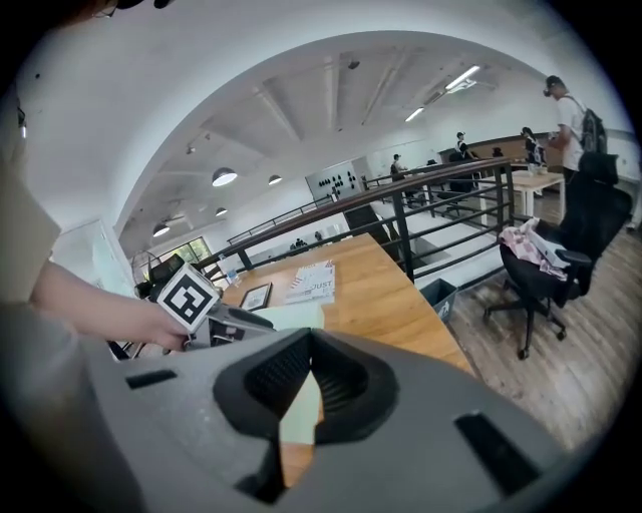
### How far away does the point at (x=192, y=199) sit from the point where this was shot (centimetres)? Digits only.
492

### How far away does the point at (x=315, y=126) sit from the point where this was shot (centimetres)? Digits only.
474

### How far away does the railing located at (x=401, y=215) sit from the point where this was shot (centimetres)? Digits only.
96

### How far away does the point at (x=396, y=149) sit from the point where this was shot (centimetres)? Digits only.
553

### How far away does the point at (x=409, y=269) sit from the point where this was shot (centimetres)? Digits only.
108

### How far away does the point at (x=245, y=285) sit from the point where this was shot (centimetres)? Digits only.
90

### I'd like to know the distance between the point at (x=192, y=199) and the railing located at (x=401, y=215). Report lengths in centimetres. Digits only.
700

